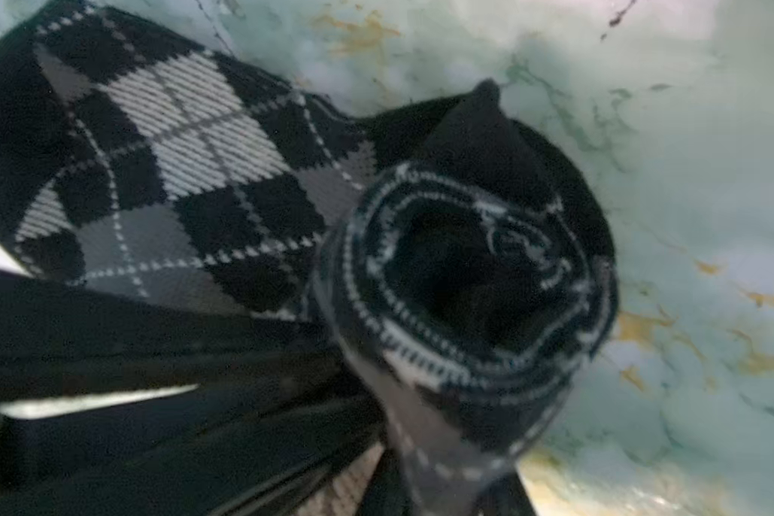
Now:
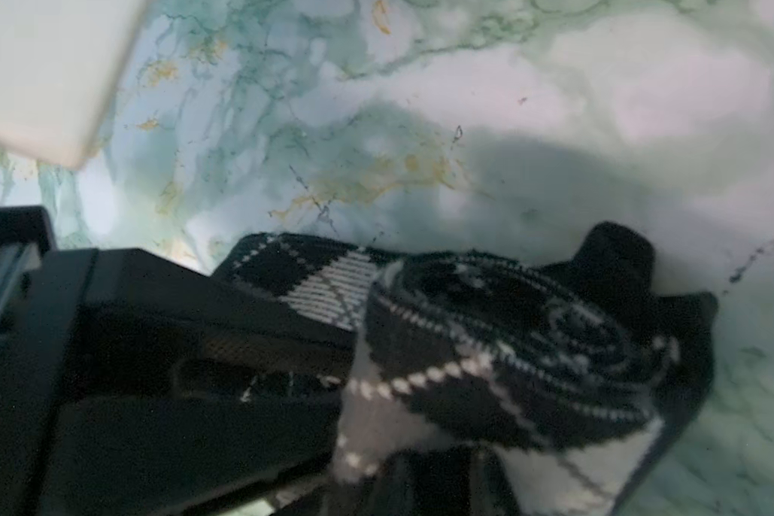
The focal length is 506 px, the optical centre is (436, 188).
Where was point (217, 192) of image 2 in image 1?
out of view
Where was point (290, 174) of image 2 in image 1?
out of view
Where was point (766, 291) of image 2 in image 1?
[640, 33]
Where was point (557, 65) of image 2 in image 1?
out of view
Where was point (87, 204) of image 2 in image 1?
out of view
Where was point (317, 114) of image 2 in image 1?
out of view
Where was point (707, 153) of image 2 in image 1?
out of view
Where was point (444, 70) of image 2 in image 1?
out of view
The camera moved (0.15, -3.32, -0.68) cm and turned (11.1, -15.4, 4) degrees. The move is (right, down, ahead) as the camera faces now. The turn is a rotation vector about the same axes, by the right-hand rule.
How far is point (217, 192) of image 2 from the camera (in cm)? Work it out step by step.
Same point in image 1: out of view, so can't triangulate
Depth by eye ≈ 19.9 cm
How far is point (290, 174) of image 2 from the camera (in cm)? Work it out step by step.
Same point in image 1: out of view, so can't triangulate
Depth by eye ≈ 17.6 cm
